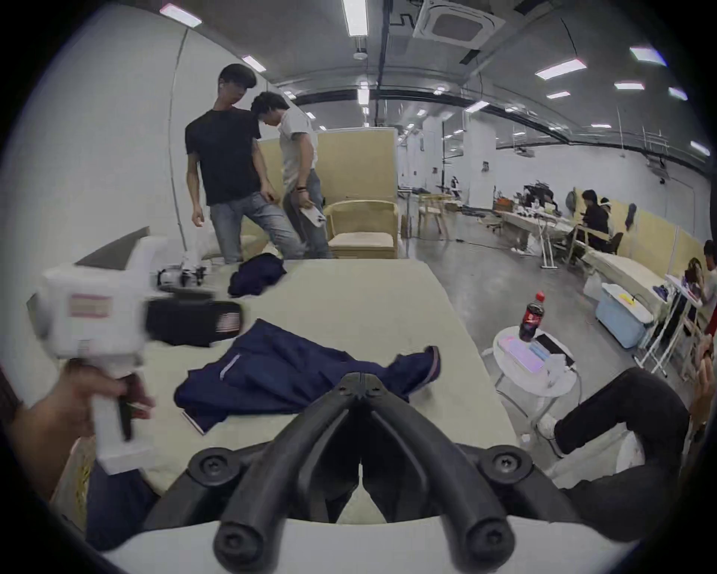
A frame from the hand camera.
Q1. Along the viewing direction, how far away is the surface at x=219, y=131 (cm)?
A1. Depth: 76.4 centimetres.

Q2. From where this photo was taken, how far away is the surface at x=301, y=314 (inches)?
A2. I'd estimate 27.5 inches.

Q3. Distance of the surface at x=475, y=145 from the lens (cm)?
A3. It's 544.9 centimetres away.

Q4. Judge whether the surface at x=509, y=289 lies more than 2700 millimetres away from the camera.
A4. Nope.

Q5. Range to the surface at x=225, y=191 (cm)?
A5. 99.6 centimetres.

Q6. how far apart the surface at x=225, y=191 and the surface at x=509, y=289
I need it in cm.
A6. About 243.0 centimetres, straight-line.

